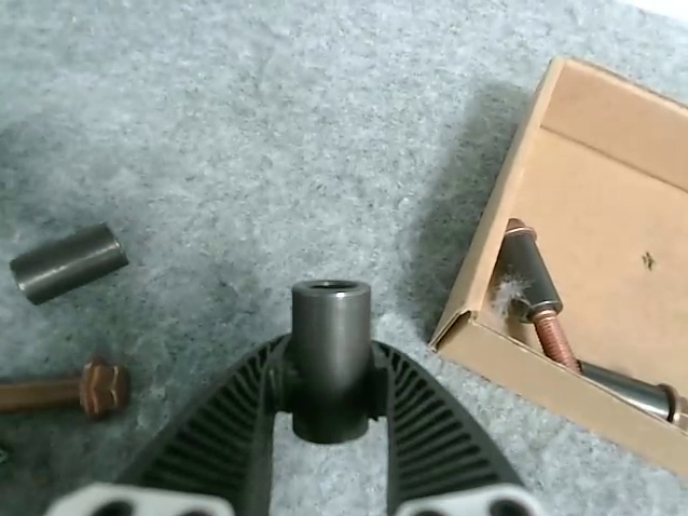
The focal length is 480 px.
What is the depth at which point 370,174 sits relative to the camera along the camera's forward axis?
0.744 feet

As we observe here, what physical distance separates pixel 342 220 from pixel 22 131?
139mm

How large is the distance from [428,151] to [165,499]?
20.2cm

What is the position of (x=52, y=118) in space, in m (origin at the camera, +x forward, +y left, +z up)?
(0.213, 0.125, 0.060)

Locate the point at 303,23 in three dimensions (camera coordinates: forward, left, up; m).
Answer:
(0.274, 0.023, 0.131)

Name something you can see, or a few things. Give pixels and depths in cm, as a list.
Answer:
- sleeve [330,316]: 10.6 cm

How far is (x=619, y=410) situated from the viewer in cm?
15.6

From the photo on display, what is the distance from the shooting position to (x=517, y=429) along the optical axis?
6.98 inches

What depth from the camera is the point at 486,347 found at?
6.42 inches

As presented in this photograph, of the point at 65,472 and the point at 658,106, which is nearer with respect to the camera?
the point at 65,472

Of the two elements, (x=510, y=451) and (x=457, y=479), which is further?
(x=510, y=451)

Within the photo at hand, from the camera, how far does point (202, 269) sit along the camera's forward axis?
0.189m

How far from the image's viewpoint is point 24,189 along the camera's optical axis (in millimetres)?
194

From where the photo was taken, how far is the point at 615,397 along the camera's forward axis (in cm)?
15.1

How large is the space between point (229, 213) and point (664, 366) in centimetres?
19.2

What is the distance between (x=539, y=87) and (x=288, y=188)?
12.4cm

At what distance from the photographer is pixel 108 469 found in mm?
151

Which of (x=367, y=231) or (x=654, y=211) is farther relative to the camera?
(x=654, y=211)
